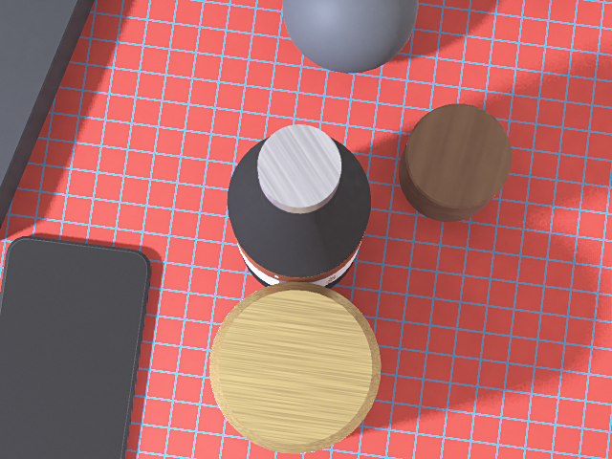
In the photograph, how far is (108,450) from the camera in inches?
30.18

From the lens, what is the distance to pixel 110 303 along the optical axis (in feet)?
2.543

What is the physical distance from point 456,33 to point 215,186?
146 millimetres

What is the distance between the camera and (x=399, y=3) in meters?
0.743

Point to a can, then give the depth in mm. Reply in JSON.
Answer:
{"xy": [295, 367], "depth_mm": 670}

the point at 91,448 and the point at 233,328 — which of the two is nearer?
the point at 233,328

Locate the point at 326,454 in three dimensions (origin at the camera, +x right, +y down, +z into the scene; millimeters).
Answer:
(10, 112, 775)

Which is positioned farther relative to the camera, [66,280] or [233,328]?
[66,280]

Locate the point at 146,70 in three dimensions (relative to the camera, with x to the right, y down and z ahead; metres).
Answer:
(-0.081, -0.081, 0.797)

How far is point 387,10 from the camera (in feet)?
2.427

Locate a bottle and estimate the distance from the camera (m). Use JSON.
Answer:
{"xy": [298, 207], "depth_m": 0.558}

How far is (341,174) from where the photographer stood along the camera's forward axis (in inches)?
24.32

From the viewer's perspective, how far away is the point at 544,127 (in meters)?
0.795

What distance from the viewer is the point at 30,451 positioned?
766 mm

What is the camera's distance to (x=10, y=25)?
766 mm

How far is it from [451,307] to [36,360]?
0.208 meters

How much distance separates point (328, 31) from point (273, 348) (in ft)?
0.533

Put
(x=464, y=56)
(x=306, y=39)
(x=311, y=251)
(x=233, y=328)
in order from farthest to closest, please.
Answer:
(x=464, y=56) > (x=306, y=39) > (x=233, y=328) > (x=311, y=251)

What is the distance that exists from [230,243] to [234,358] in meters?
0.126
